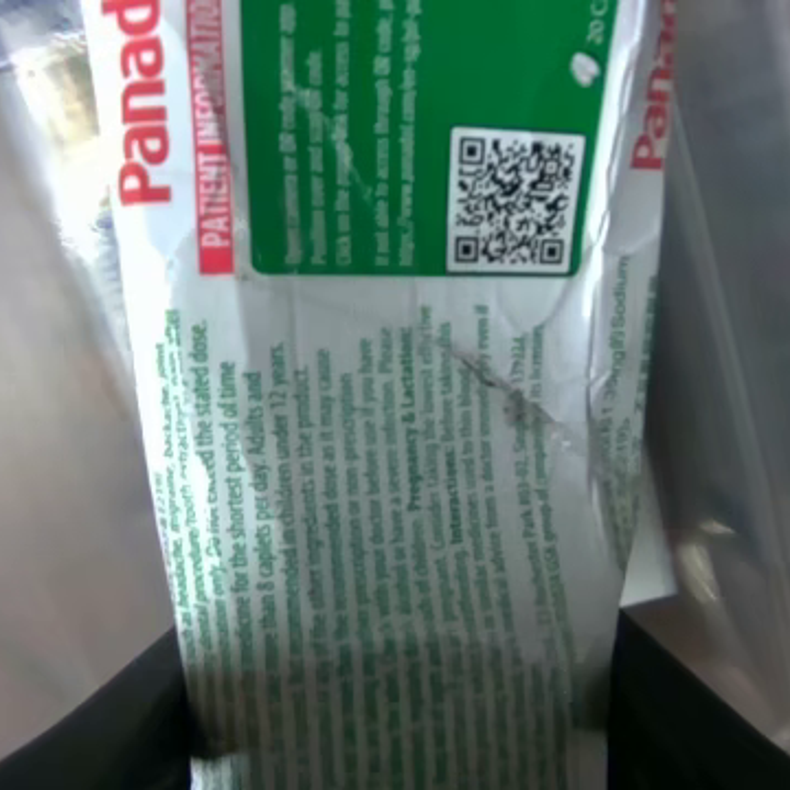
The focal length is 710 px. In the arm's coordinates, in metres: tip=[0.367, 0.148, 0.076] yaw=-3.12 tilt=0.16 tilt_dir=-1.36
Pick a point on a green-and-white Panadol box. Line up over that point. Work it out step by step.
Green-and-white Panadol box: pixel (396, 547)
Going straight down, the gripper lands at: (406, 653)
Offset right in the picture: about 0.000 m
Offset up in the picture: about 0.025 m
Picture right, in the arm's axes = (cos(yaw), sin(yaw)) = (cos(-3.12), sin(-3.12)) = (-1.000, -0.022)
Picture up, in the arm's axes = (-sin(yaw), cos(yaw)) = (0.022, -1.000)
Move = offset right * picture right + offset up * picture up = 0.000 * (-1.000, -0.022) + 0.025 * (0.022, -1.000) = (0.001, -0.025) m
New position = tip + move = (0.367, 0.148) + (0.001, -0.025) = (0.368, 0.123) m
Length of the move = sqrt(0.001^2 + (-0.025)^2) = 0.025 m
Lined up before the move (within 0.02 m)? 0.025 >= 0.02, so no
